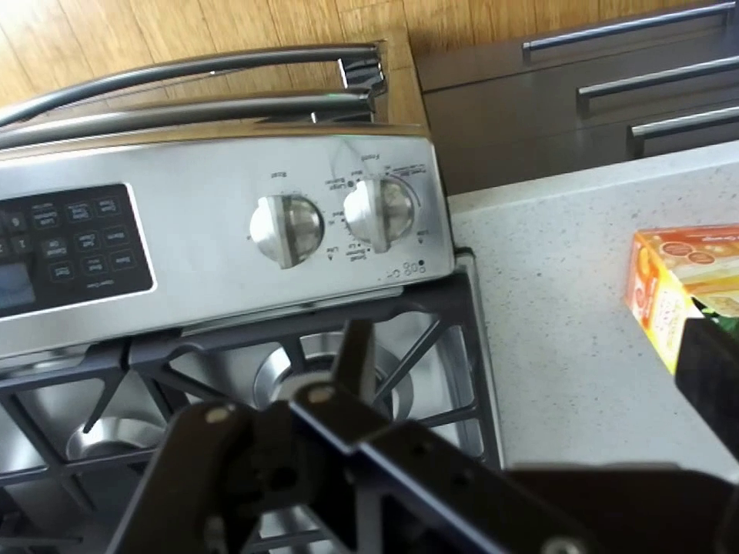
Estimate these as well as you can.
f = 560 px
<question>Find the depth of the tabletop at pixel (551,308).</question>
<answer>0.488 m</answer>
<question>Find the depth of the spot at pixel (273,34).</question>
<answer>1.259 m</answer>
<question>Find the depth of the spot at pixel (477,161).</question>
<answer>0.591 m</answer>
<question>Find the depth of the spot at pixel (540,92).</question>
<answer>0.756 m</answer>
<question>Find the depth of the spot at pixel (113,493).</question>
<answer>0.562 m</answer>
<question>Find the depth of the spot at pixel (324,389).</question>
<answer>0.118 m</answer>
